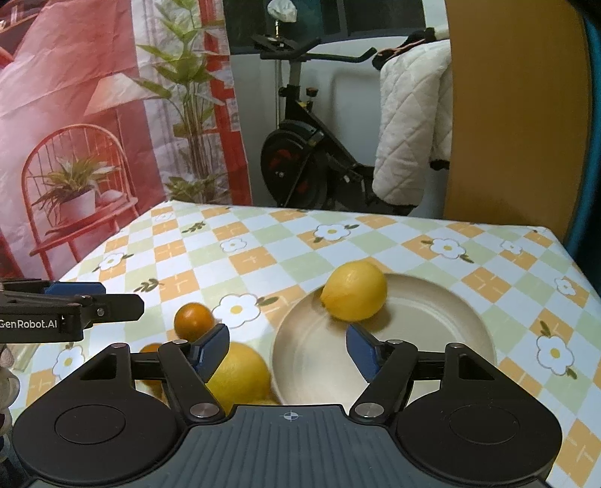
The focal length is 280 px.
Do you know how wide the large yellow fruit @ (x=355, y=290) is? A grasp on the large yellow fruit @ (x=355, y=290) requires a jaw opening of about 61 millimetres.
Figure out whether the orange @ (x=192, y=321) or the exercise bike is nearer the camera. Weighing the exercise bike against the orange @ (x=192, y=321) for camera distance, the nearer is the orange.
